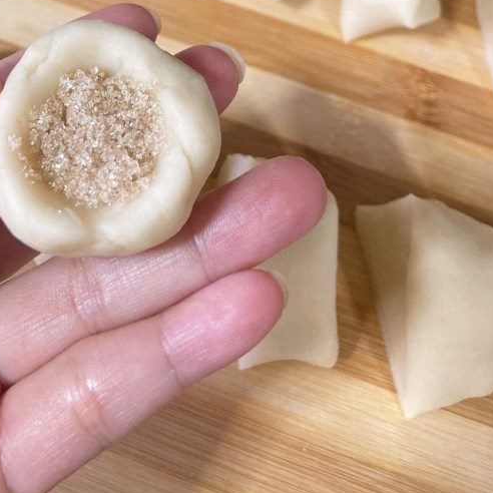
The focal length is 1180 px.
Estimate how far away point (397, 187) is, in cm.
29.2
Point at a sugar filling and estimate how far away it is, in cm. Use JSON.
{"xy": [94, 138], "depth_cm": 21.7}
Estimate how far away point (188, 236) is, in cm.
23.6
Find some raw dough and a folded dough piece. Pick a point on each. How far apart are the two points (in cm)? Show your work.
Raw dough: at (77, 207), depth ≈ 22.1 cm
Folded dough piece: at (303, 287), depth ≈ 26.8 cm
Difference across the image ≈ 5.5 cm
Depth difference = 26.8 - 22.1 = 4.7 cm
Distance = √(difference across the image² + depth difference²) = √(5.5² + 4.7²) = 7.2 cm
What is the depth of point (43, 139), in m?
0.22
